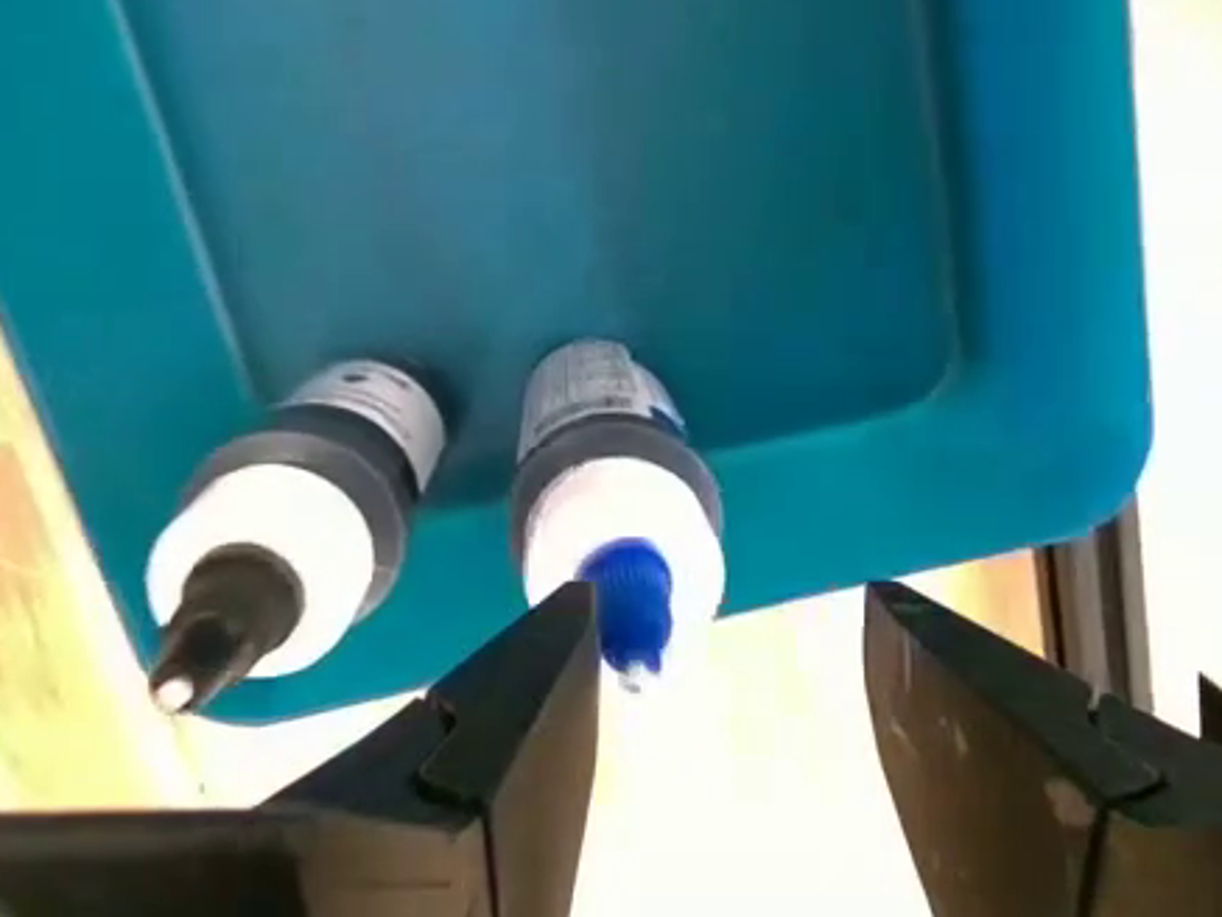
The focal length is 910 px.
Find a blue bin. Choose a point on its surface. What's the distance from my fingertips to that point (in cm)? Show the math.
Where the fingertips would meet: at (738, 615), depth: about 10.9 cm
Blue bin: at (762, 163), depth: about 20.3 cm
Forward = object depth - fingertip depth = 20.3 - 10.9 = 9.4 cm
Right of the fingertips: about 1.4 cm
Down from the fingertips: about -8.5 cm
Distance = sqrt(forward^2 + right^2 + down^2) = sqrt(9.4^2 + 1.4^2 + (-8.5)^2) = 12.8 cm
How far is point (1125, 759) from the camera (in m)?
0.063
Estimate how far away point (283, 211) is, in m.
0.196
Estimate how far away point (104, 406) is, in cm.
15.5
